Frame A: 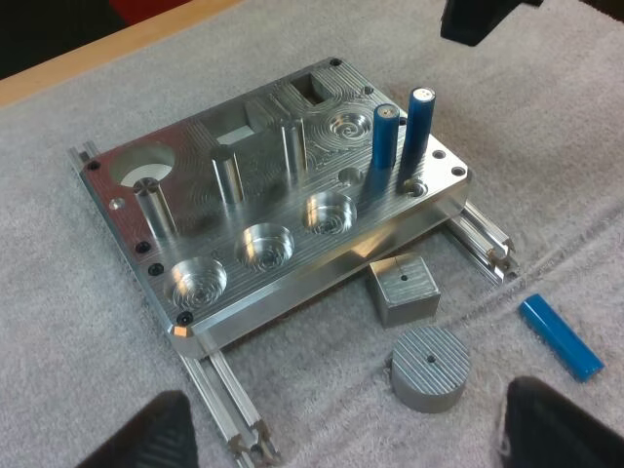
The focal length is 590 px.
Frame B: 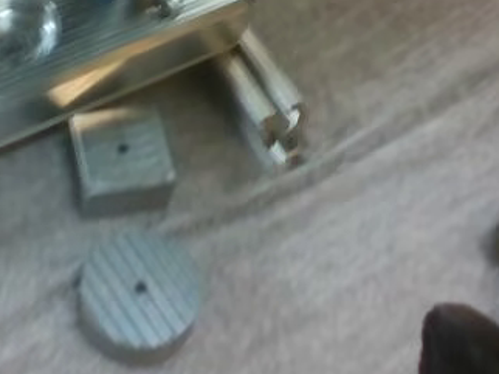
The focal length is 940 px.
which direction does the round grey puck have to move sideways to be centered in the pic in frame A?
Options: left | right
left
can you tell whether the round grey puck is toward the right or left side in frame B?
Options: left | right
left
